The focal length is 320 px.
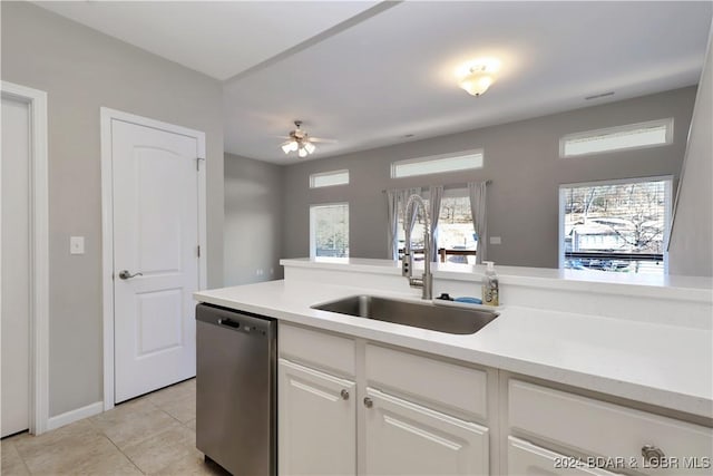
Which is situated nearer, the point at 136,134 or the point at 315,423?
the point at 315,423

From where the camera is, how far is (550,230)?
15.2 feet

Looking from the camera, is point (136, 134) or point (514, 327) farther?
point (136, 134)

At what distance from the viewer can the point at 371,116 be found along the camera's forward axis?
457cm

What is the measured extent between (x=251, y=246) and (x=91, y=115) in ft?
16.0

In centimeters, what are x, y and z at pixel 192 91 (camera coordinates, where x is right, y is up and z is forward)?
(-143, 127, 280)

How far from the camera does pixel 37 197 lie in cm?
198

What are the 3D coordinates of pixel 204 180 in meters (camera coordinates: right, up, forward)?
(-1.35, 0.51, 2.85)

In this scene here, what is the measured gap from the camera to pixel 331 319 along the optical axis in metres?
1.19

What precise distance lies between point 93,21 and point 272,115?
2.37 meters

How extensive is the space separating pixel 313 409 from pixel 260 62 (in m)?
2.74

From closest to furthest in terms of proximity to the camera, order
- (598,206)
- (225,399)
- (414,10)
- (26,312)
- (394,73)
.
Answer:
(225,399) < (26,312) < (414,10) < (394,73) < (598,206)

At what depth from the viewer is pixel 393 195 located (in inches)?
238

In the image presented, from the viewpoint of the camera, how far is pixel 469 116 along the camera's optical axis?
15.3 feet

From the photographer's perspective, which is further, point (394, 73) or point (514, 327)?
point (394, 73)

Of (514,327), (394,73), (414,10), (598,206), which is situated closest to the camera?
(514,327)

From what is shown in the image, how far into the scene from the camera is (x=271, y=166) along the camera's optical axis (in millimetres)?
7430

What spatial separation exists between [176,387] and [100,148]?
1.89 meters

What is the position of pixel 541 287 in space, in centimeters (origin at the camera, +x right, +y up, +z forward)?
(75, -20, 131)

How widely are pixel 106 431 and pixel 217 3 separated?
2790mm

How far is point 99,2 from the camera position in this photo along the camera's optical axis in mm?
2012

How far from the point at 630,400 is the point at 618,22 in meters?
3.16

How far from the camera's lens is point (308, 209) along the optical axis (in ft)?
24.0
